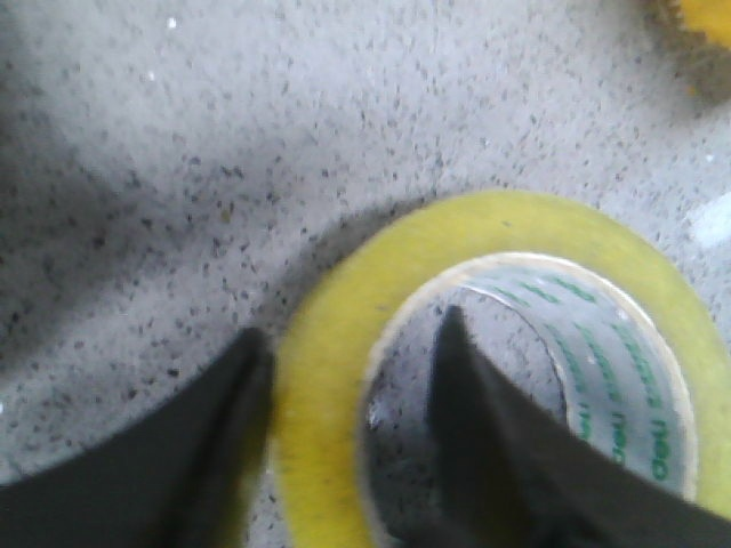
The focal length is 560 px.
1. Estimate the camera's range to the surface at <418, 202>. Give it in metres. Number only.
0.175
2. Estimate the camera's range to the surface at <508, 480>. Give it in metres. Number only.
0.078
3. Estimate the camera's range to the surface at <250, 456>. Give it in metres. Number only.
0.099
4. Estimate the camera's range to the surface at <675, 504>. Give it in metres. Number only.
0.068
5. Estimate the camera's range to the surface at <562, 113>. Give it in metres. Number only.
0.193
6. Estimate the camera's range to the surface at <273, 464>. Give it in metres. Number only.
0.107
